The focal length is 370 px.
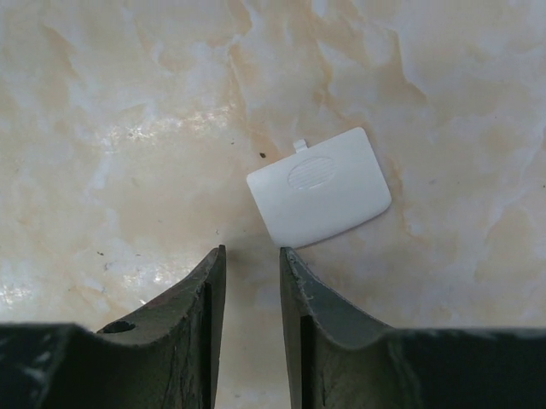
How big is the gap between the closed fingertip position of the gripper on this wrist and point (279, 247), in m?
0.012

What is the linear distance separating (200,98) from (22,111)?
2.81 inches

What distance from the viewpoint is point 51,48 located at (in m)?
0.138

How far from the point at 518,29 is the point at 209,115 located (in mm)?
118

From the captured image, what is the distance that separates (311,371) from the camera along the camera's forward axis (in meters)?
0.067

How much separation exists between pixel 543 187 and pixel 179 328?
0.149 meters

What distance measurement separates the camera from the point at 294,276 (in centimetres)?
11.1

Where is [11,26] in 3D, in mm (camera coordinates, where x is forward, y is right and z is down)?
(136, -100, -68)

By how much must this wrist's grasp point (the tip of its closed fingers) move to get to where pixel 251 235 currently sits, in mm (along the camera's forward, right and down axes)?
(4, -1, -9)

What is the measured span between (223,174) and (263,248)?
35 mm

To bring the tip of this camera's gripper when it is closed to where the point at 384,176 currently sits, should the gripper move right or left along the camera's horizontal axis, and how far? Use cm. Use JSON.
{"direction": "right", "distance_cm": 5.2}

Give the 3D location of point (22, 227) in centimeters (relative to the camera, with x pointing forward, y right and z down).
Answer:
(15.2, -10.6, 1.0)

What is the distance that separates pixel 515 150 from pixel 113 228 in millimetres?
164

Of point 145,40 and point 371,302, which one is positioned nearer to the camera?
point 145,40

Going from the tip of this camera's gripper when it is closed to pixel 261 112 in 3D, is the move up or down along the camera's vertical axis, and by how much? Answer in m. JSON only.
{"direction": "up", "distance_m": 0.057}

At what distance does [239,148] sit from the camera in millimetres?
145

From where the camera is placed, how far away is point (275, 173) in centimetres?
14.7

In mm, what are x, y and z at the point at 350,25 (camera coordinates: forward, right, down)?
(136, 28, -66)

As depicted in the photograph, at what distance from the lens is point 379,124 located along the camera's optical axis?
0.469 feet

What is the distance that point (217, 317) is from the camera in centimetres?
12.1

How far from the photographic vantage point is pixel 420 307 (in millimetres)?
158

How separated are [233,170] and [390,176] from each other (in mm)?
62

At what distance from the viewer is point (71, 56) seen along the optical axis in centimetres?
13.8
